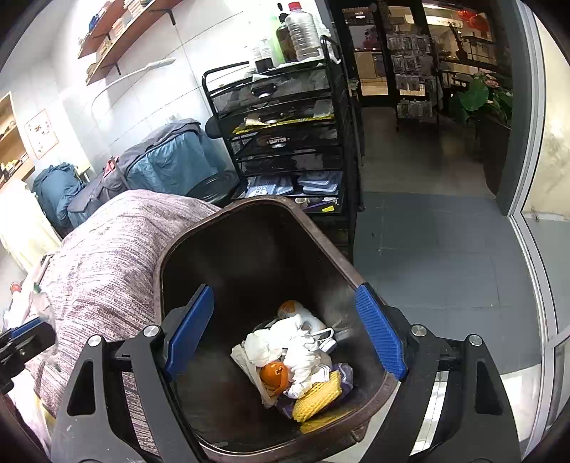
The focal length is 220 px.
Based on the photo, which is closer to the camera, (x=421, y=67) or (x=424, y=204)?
(x=424, y=204)

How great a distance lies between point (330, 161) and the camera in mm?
577

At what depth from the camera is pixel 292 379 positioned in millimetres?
299

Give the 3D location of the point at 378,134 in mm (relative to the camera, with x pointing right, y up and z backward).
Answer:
(978, 1023, -2036)

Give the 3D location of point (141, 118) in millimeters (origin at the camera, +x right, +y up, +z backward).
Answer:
(-1077, 835, -1208)

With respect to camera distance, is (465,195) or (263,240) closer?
(263,240)

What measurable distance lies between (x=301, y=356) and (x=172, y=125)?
117.8cm

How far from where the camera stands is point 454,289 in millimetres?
709

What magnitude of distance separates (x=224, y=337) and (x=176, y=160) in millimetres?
846

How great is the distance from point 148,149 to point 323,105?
2.577ft

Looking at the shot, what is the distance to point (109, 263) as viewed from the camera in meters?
0.207

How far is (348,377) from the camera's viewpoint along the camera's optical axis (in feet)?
0.960

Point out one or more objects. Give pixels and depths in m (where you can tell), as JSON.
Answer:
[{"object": "black wire cart", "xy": [285, 142]}, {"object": "bin", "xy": [249, 256], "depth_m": 0.352}]

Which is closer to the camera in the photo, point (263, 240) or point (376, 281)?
point (263, 240)

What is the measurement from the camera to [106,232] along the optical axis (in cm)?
25.7

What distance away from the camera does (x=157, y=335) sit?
67mm

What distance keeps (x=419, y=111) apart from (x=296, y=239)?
2596 mm

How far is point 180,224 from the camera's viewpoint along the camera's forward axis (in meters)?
0.346
